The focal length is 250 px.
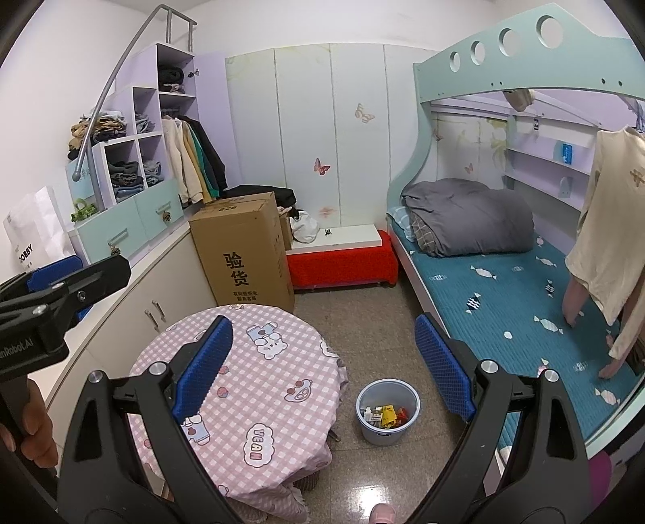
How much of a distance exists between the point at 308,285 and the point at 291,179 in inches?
31.01

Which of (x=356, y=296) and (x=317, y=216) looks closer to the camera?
(x=356, y=296)

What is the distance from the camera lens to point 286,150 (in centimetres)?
169.6

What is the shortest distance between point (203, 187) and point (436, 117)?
1.689 meters

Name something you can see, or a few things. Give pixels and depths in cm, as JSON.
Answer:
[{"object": "red bench", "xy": [343, 261], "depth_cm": 169.7}, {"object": "tall cardboard box", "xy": [246, 257], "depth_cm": 129.3}, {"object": "round table", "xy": [262, 387], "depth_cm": 45.7}, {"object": "small grey-blue bin", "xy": [387, 411], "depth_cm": 85.0}, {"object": "bunk bed", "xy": [504, 298], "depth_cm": 94.2}]

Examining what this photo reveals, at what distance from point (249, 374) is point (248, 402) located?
76mm

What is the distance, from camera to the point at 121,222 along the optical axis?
0.802 meters

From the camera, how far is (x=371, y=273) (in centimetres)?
173.6

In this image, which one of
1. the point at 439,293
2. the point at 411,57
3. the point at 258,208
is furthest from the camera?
the point at 411,57

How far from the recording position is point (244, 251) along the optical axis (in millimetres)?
1274

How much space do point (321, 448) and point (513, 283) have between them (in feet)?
3.981

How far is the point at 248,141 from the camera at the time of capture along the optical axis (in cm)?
165.4

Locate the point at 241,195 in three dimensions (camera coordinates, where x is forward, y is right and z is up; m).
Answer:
(1.613, -0.571, 0.365)

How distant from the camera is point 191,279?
48.05 inches

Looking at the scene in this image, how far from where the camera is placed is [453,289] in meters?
1.075

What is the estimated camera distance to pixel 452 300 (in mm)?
1008

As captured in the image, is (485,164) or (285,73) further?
(485,164)

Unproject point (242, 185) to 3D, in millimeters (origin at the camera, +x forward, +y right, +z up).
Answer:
(1732, -614, 468)
